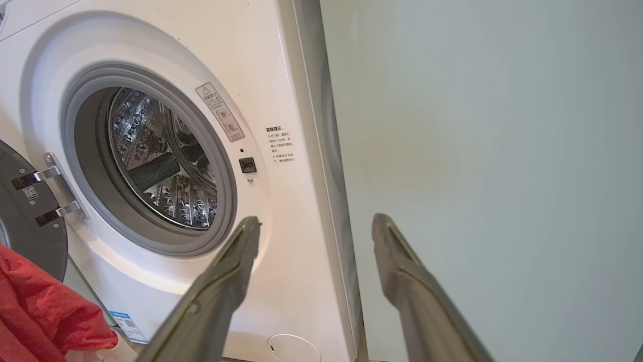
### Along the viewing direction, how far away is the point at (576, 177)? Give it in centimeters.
Somewhere near 31.2cm.

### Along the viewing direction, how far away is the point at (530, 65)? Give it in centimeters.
Somewhere near 27.5cm.

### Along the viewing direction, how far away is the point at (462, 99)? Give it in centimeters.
Somewhere near 29.9cm.

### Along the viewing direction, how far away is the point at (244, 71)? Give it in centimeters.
Somewhere near 32.2cm.

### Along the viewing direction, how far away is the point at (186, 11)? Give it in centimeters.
Somewhere near 30.5cm.

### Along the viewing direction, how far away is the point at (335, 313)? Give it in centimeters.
Somewhere near 47.5cm.

